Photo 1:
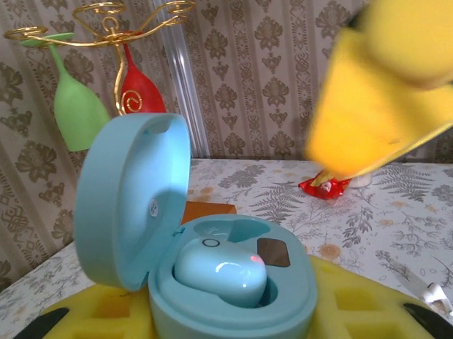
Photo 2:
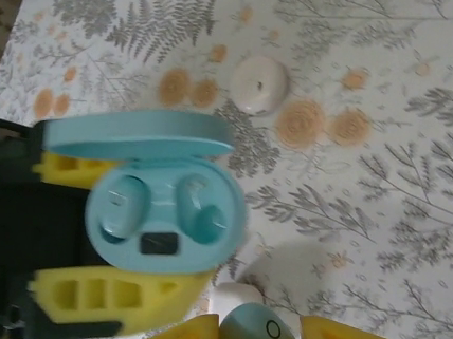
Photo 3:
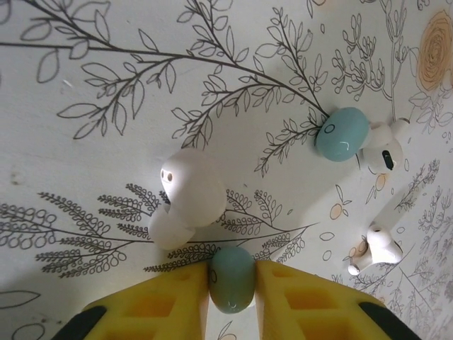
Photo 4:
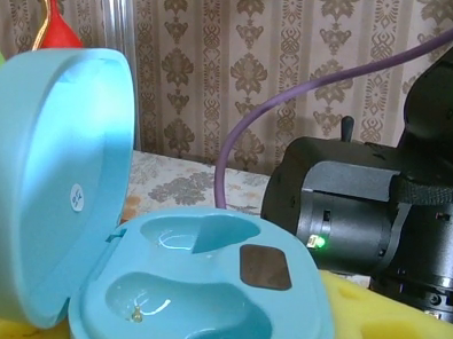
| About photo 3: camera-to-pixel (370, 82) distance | 11.9 centimeters |
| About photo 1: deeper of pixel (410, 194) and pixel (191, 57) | pixel (191, 57) |
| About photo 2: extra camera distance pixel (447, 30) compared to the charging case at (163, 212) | 13.4 centimeters |
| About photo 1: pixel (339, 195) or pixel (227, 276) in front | pixel (227, 276) |
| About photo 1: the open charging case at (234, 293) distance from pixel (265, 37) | 69.1 centimeters |
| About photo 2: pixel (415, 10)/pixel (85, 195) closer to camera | pixel (85, 195) |
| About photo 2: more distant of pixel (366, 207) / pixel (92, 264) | pixel (366, 207) |
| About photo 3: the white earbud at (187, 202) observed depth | 7.0 centimeters |
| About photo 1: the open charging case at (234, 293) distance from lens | 5.8 centimeters |
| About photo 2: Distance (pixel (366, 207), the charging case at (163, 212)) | 18.3 centimeters |
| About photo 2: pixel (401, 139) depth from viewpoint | 28.0 centimeters |
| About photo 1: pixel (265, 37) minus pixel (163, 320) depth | 60.3 centimeters |
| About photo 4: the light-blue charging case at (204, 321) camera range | 7.0 centimeters |
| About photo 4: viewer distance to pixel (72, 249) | 8.1 centimeters |
